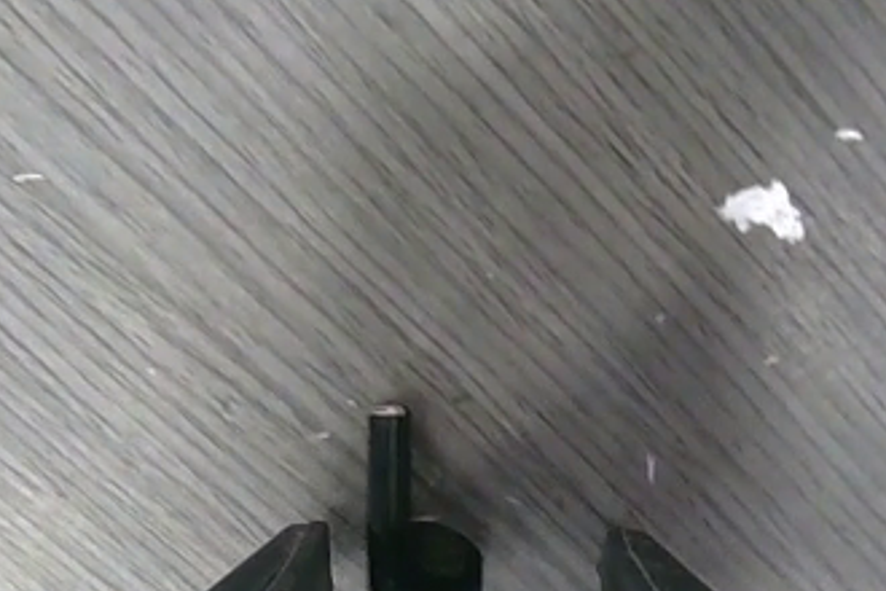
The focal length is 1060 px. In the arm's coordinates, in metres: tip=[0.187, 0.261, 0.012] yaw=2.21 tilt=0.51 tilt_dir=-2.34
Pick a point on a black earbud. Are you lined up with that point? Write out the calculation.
Black earbud: pixel (425, 565)
Spot straight below the gripper: (464, 546)
Error right in the image ≈ -0.005 m
Error up in the image ≈ -0.002 m
Image right, in the arm's axes = (cos(yaw), sin(yaw)) = (cos(2.21), sin(2.21)) = (-0.597, 0.803)
Image up, in the arm's axes = (-sin(yaw), cos(yaw)) = (-0.803, -0.597)
Move = error right * image right + error up * image up = -0.005 * (-0.597, 0.803) + (-0.002) * (-0.803, -0.597) = (0.005, -0.003) m
New position = tip + move = (0.187, 0.261) + (0.005, -0.003) = (0.192, 0.258) m
Length of the move = sqrt(0.005^2 + (-0.003)^2) = 0.006 m
Lined up (within 0.02 m)? 0.006 < 0.02, so yes
